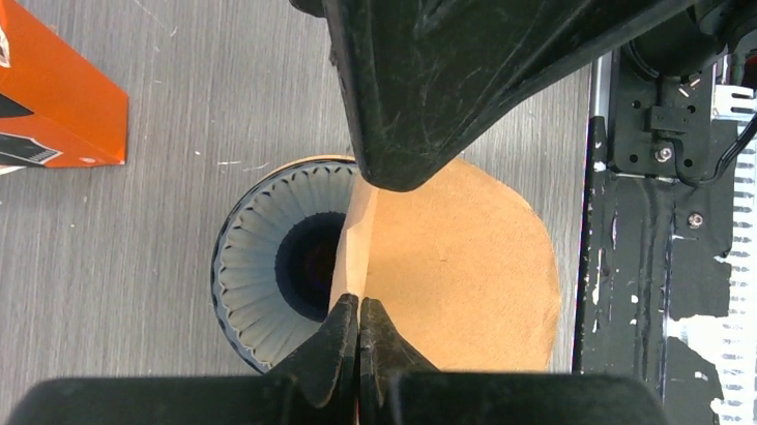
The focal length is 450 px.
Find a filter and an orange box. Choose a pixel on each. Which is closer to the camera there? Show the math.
Filter: at (282, 228), depth: about 20.9 cm
Orange box: at (25, 109), depth: about 23.6 cm
Comparison: 20.9 < 23.6
Closer: filter
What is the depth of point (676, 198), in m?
0.33
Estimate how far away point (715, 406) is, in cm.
32.2
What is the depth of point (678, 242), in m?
0.33
